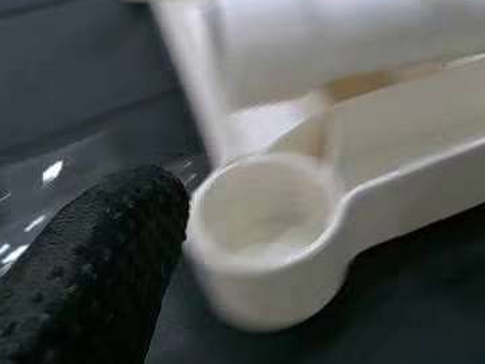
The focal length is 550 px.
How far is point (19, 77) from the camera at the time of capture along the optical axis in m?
0.42

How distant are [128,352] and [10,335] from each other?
1.9 centimetres

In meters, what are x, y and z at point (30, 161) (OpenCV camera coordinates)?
(-0.122, -0.013, 0.337)

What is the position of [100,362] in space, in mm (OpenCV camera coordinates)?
(-17, 22, 71)

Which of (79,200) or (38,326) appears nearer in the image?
(38,326)

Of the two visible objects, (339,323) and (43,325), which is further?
(339,323)

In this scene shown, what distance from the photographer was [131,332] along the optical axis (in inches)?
3.10

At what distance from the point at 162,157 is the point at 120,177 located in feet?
0.72

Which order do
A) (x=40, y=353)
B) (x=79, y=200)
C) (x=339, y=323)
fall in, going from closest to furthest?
(x=40, y=353) → (x=79, y=200) → (x=339, y=323)

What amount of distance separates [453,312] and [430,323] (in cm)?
1.0

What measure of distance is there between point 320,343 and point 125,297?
0.14m

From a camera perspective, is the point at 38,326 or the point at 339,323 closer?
the point at 38,326

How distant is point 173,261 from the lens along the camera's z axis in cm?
9.7

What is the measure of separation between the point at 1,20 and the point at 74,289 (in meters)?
0.52

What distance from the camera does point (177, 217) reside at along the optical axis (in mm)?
98

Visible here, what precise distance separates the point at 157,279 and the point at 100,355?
18 millimetres

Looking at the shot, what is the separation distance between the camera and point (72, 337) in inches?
2.58

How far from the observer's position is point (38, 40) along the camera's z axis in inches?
18.48

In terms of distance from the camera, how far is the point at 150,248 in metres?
0.09

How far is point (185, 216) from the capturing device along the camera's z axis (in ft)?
0.35

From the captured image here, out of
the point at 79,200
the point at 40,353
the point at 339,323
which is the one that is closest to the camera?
the point at 40,353

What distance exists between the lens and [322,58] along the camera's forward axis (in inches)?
7.33

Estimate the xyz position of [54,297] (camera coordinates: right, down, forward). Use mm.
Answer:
(-21, 13, 65)
